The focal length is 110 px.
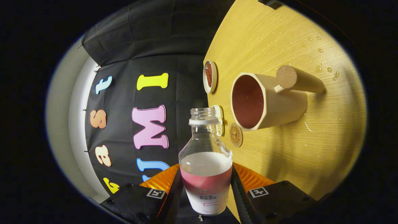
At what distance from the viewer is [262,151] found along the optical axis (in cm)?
23.8

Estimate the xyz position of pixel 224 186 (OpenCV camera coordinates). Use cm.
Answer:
(2.7, 9.5, 9.4)

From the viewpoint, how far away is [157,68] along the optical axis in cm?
91.4

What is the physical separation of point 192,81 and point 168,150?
0.668 meters

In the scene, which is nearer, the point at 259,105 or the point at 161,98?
the point at 259,105

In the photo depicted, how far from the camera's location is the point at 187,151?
107mm

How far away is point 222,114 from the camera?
53.1cm

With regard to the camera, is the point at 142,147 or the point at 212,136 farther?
the point at 142,147

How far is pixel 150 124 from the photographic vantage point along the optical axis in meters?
0.781

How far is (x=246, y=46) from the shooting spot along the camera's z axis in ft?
0.914

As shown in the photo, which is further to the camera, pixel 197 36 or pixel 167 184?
pixel 197 36

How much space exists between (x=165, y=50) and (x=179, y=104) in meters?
0.674

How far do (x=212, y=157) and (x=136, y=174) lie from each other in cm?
93.5

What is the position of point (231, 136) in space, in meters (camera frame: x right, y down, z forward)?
(0.131, 0.115, 0.424)

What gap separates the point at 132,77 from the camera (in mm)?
869

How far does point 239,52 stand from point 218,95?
288 mm

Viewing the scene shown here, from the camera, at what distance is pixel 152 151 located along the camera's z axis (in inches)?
28.79
